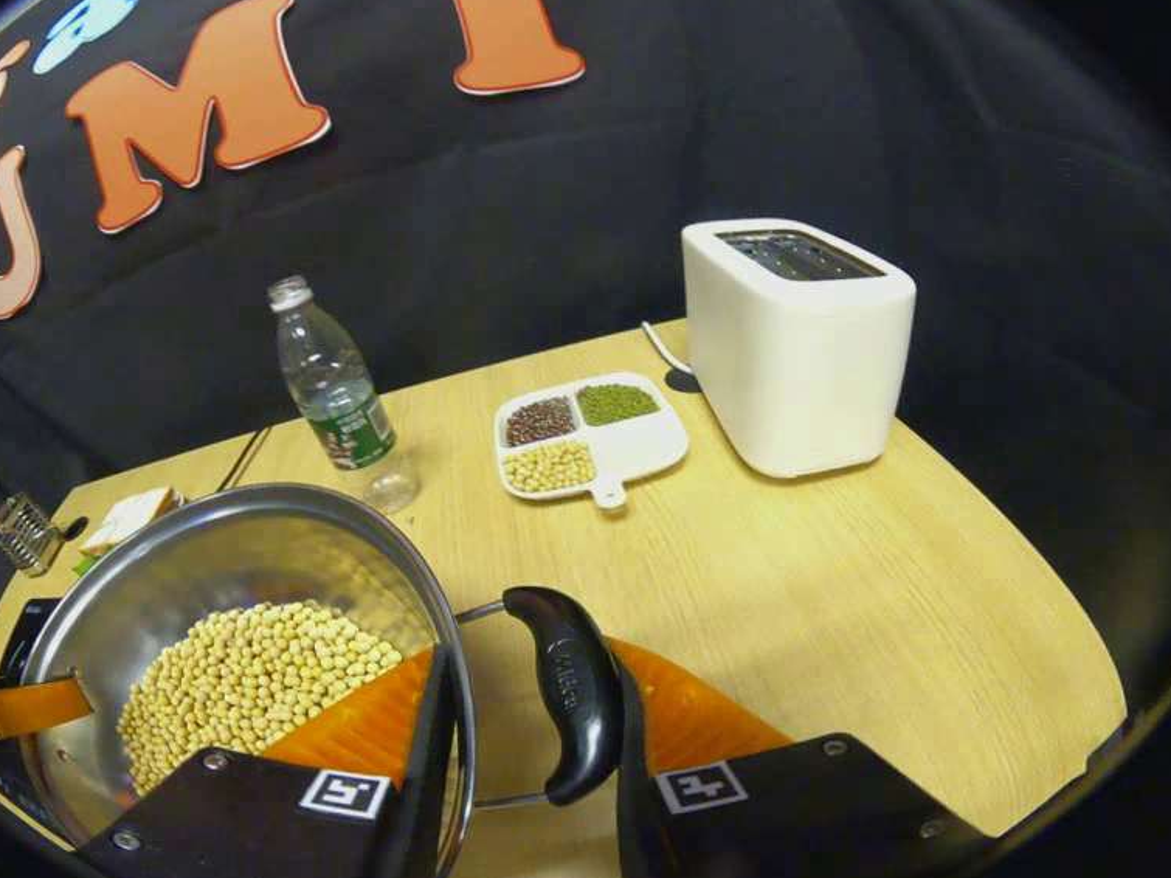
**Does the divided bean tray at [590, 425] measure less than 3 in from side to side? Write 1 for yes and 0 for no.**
0

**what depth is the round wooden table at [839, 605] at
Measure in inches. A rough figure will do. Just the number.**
9

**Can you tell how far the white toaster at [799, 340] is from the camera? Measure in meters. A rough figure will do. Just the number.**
0.26

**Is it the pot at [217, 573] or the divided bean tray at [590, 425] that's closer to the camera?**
pot

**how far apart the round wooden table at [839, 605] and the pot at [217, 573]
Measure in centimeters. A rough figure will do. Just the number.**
35

